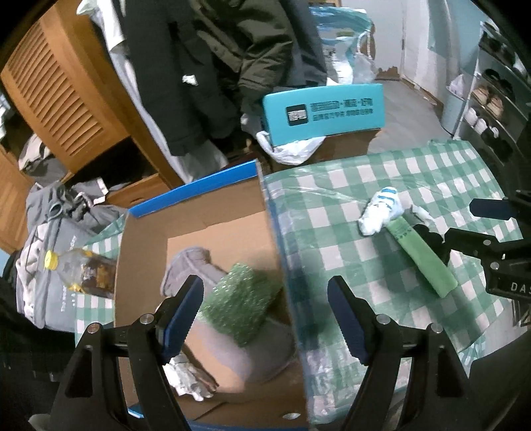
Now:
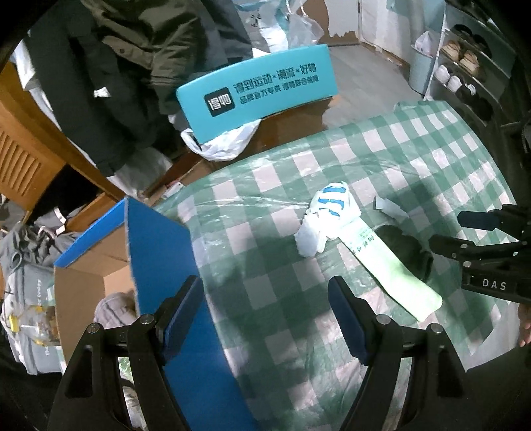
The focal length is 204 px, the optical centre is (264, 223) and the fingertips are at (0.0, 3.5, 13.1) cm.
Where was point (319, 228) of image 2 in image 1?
[378, 215]
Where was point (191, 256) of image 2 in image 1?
[279, 224]
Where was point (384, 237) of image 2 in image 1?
[418, 231]
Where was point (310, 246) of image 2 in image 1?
[371, 227]
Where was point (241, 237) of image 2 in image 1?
[319, 216]
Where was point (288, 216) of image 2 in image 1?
[353, 208]
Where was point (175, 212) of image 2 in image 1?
[267, 189]
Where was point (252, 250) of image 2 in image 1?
[327, 227]
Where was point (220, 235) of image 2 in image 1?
[303, 212]
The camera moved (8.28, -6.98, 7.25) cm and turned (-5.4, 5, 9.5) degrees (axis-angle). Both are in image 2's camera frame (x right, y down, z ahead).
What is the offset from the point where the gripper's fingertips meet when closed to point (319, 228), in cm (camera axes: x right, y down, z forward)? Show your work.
Same point in image 1: (378, 215)
Lens distortion: too large to triangulate
Depth by eye ~ 21.0 cm
Right of the camera ~ 5.9 cm
Down from the camera ~ 0.5 cm
Offset = (right, down, depth) - fingertips = (5.9, 0.5, 21.0) - (0.0, 3.5, 13.1) = (5.9, -3.0, 7.9) cm
Between the fingers? no
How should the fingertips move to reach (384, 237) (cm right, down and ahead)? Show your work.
Same point in image 1: (418, 231)
Lens distortion: too large to triangulate
Depth by eye ~ 21.8 cm
Right of the camera ~ 14.7 cm
Down from the camera ~ 1.7 cm
Offset = (right, down, depth) - fingertips = (14.7, 1.7, 21.8) - (0.0, 3.5, 13.1) = (14.7, -1.8, 8.7) cm
Between the fingers? no
